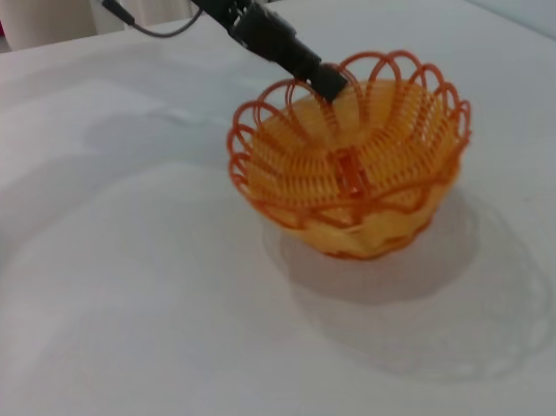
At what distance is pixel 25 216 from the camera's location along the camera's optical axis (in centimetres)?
41.1

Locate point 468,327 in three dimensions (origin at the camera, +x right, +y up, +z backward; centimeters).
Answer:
(8.9, -5.6, -29.8)

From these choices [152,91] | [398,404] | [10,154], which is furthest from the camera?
[152,91]

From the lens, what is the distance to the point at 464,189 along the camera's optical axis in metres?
0.392

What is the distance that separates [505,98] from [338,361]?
11.64 inches

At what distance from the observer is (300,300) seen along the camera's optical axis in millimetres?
323

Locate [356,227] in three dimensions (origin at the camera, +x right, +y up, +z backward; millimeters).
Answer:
(38, -9, -302)

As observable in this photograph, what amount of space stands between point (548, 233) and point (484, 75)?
221 mm

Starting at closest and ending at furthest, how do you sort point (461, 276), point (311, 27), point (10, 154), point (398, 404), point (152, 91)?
1. point (398, 404)
2. point (461, 276)
3. point (10, 154)
4. point (152, 91)
5. point (311, 27)

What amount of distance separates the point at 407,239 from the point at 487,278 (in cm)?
4.4

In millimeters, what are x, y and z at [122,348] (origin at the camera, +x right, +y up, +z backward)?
(-75, -68, -307)

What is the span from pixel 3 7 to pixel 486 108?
161.1 centimetres

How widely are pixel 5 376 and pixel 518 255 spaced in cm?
26.4

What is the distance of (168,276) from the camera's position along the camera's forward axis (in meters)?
0.348

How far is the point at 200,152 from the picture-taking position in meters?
0.461

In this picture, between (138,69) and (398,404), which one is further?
(138,69)

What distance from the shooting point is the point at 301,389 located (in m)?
0.277

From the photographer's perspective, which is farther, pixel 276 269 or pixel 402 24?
pixel 402 24

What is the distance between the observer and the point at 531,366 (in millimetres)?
277

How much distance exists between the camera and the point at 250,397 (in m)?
0.276

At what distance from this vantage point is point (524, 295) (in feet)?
1.024

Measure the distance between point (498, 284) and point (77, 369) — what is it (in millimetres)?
210
